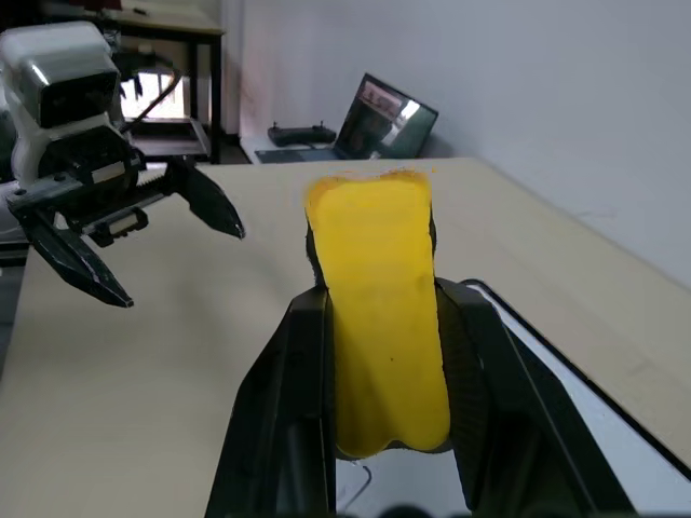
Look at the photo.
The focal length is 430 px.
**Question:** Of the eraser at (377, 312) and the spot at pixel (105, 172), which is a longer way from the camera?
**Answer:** the spot at pixel (105, 172)

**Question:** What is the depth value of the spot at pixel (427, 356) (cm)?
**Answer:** 8.2 centimeters

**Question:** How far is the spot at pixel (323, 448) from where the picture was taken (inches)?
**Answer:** 2.5 inches

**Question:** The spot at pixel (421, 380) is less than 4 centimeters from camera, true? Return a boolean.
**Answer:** false

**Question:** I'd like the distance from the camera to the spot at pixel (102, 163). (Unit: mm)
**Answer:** 236 millimeters

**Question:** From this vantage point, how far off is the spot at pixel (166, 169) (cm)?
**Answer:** 28.0 centimeters

